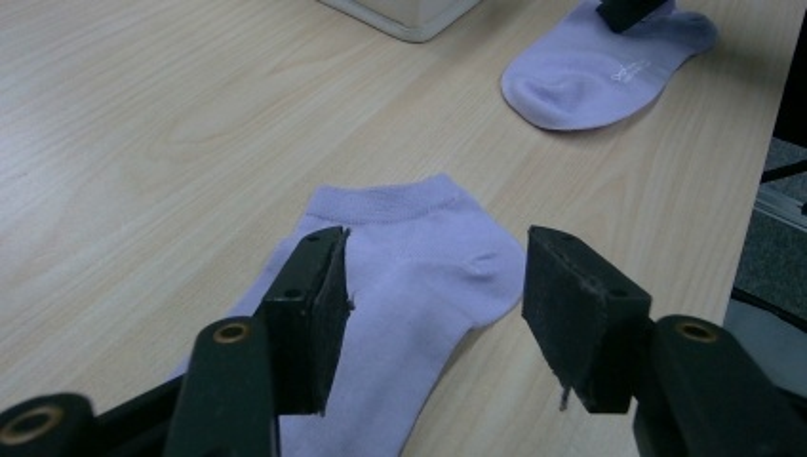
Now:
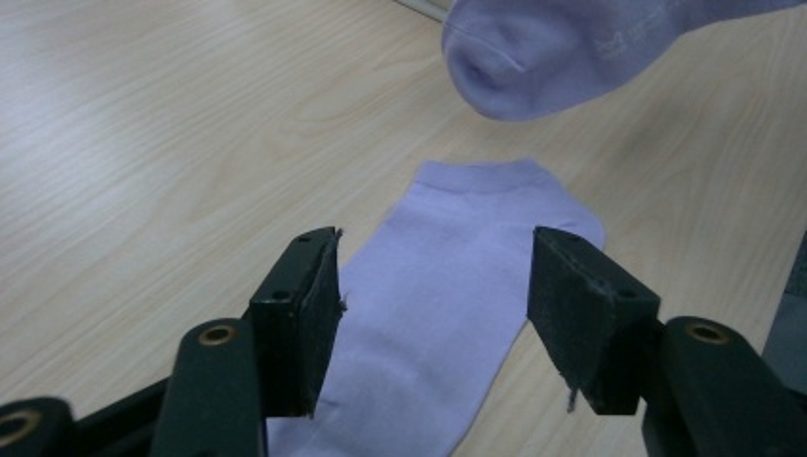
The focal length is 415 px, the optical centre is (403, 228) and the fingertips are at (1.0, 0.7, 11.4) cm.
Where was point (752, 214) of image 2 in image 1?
[691, 222]
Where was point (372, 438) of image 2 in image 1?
out of view
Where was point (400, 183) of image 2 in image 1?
[290, 216]
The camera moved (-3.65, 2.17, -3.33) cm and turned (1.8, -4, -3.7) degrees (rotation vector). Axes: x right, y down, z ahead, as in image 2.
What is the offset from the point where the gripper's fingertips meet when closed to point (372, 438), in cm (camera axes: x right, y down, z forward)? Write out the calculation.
In image 1: out of view, so can't triangulate
Depth by eye ≈ 15.3 cm
Right of the camera = (x - centre x) * depth / focal length = (372 - 403) * 15.3 / 415 = -1.1 cm
Down from the camera = (y - centre y) * depth / focal length = (438 - 228) * 15.3 / 415 = 7.7 cm
Offset = (right, down, depth) - fingertips = (-1.1, 7.7, 15.3) - (1.0, 0.7, 11.4) = (-2.1, 7.0, 3.9) cm
Between the fingers? no
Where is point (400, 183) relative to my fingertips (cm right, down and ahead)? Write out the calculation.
In image 1: (290, 216)
Lens distortion: small
Without the rotation = (290, 216) rotated by (-1.8, 4, 3.7) degrees = (321, 223)
Shift in x = 321 - 400 = -79 px
Pixels from centre = 321 - 403 = -82 px
Depth = (focal length * move right - pixels from centre * move ahead) / shift = (415 * (-3.65) - (-82) * (-3.33)) / (-79) = (-1514.75 - 273.06) / (-79) = -1787.81 / (-79) = 22.6 cm
Right of the camera = (x - centre x) * depth / focal length = (400 - 403) * 22.6 / 415 = -0.2 cm
Down from the camera = (y - centre y) * depth / focal length = (183 - 228) * 22.6 / 415 = -2.5 cm
Offset = (right, down, depth) - fingertips = (-0.2, -2.5, 22.6) - (1.0, 0.7, 11.4) = (-1.2, -3.2, 11.2) cm
Between the fingers? no
